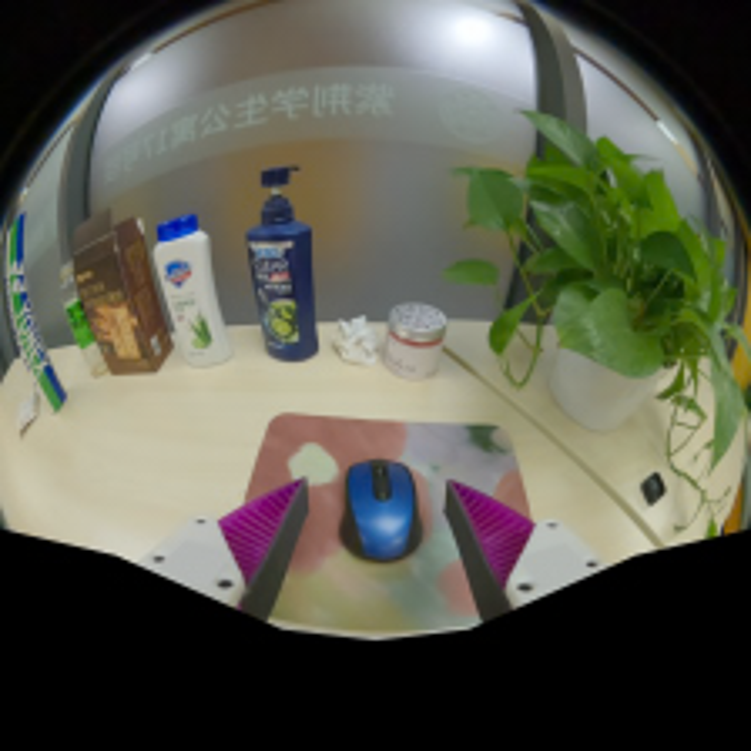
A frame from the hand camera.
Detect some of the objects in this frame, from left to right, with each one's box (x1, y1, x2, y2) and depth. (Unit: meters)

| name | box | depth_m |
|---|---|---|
| white bottle with blue cap | [154, 215, 231, 369] | 0.255 |
| floral mouse pad | [245, 416, 530, 637] | 0.172 |
| dark blue pump bottle | [248, 168, 319, 362] | 0.276 |
| crumpled white tissue | [332, 315, 379, 365] | 0.374 |
| blue computer mouse | [342, 459, 422, 563] | 0.187 |
| white jar | [382, 302, 446, 379] | 0.324 |
| white jar | [550, 349, 664, 432] | 0.274 |

